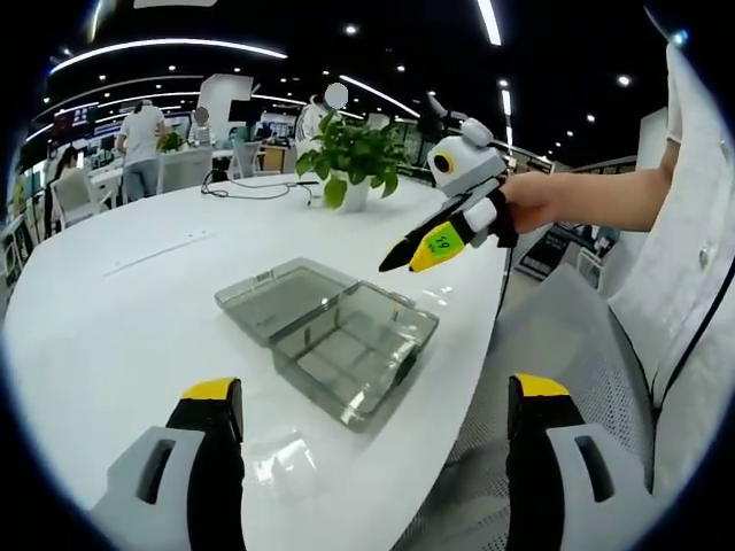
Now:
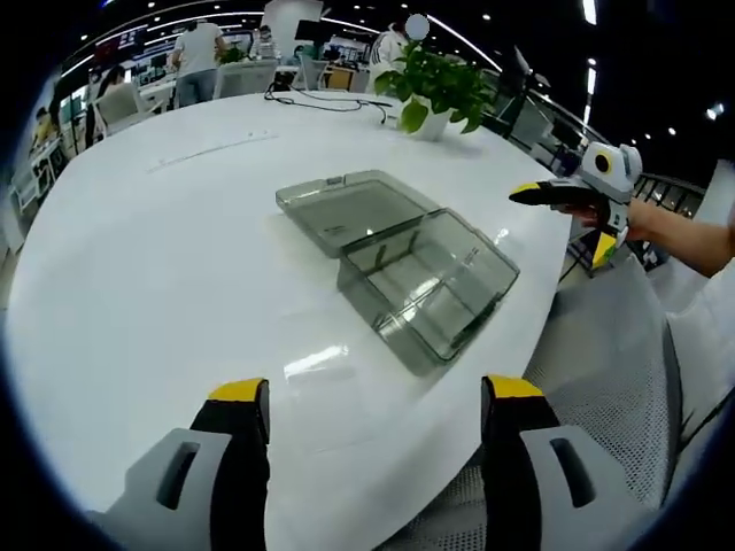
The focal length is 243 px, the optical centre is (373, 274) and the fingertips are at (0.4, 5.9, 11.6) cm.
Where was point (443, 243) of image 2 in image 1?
[367, 312]
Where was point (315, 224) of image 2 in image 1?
[249, 319]
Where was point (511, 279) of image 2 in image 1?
[431, 328]
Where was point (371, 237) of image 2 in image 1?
[293, 324]
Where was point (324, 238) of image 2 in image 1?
[257, 331]
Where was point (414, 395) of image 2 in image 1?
[357, 449]
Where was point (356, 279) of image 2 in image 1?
[288, 364]
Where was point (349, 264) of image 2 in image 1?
[279, 353]
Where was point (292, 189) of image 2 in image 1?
[228, 290]
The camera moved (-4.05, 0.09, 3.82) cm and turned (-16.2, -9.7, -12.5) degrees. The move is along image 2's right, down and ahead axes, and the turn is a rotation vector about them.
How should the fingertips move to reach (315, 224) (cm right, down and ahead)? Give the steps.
Match in image 1: (249, 319)
Lens distortion: too large to triangulate
Estimated depth: about 22.7 cm
Right of the camera: about -5.6 cm
Down from the camera: about -4.9 cm
From the fingertips = (right, down, depth) - fingertips = (-5.6, -4.9, 22.7) - (0.4, 5.9, 11.6) = (-6.0, -10.8, 11.1) cm
Between the fingers? no
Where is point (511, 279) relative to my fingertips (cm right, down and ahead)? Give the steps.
Match in image 1: (431, 328)
Lens distortion: too large to triangulate
Estimated depth: about 22.5 cm
Right of the camera: about 14.5 cm
Down from the camera: about 0.5 cm
From the fingertips = (right, down, depth) - fingertips = (14.5, 0.5, 22.5) - (0.4, 5.9, 11.6) = (14.1, -5.4, 10.9) cm
Between the fingers? no
